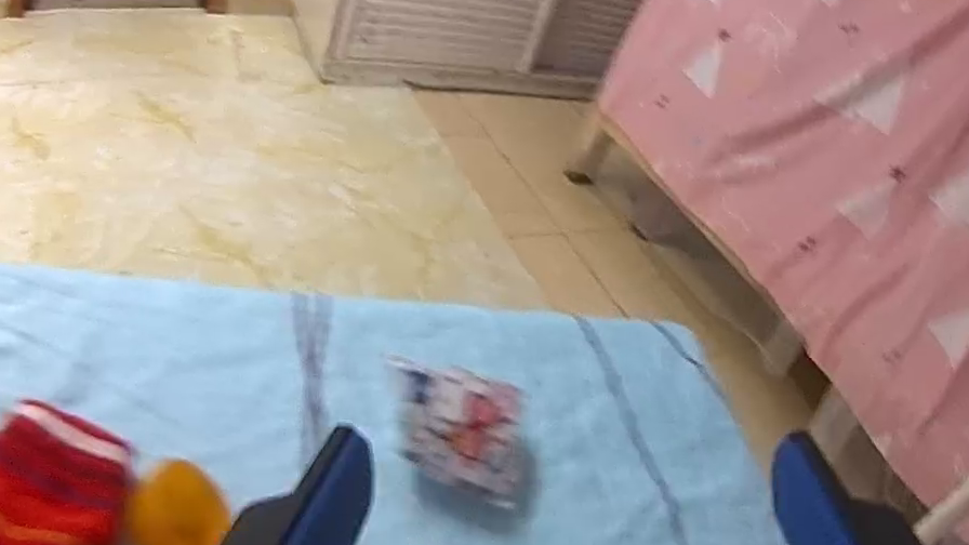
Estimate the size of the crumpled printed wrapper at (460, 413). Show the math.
Real span ≈ 5.5 cm
Opposite edges: (458, 368), (466, 493)
Span in pixels = √((466 − 458)² + (493 − 368)²) = 125 px
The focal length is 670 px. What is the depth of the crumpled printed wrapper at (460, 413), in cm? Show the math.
Depth = focal length × real span / span in pixels = 670 × 5.5 / 125 = 29.5 cm
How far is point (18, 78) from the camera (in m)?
1.442
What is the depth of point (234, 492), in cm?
23.9
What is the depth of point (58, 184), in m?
1.250
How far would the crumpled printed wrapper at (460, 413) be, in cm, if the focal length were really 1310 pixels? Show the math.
Depth = focal length × real span / span in pixels = 1310 × 5.5 / 125 = 57.6 cm
